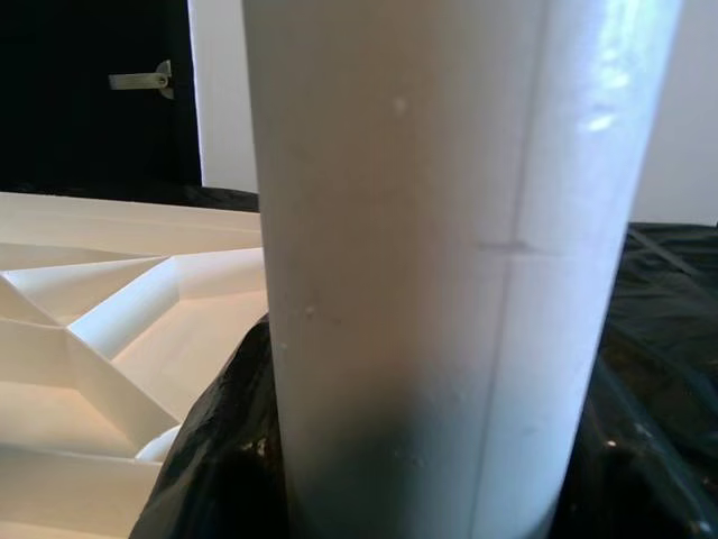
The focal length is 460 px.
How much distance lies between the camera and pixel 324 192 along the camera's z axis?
54 mm

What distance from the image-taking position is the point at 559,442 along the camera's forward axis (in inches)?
2.23

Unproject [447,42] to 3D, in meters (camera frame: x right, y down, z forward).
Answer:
(0.009, -0.022, 0.046)

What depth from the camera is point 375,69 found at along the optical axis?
4.8 centimetres

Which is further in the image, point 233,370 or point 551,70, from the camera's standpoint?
point 233,370

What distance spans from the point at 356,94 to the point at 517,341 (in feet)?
0.112

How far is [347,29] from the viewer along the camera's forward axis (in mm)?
47

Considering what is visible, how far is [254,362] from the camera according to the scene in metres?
0.068

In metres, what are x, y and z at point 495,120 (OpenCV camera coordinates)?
(0.014, -0.015, 0.048)

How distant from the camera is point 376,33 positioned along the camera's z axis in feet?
0.151

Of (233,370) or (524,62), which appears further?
(233,370)

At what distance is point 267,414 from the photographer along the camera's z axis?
0.060 m

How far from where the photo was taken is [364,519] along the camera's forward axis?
0.186 feet

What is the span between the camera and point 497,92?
0.155 ft

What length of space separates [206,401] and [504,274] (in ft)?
0.147

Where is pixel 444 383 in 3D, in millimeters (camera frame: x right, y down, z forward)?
(10, 14, 54)
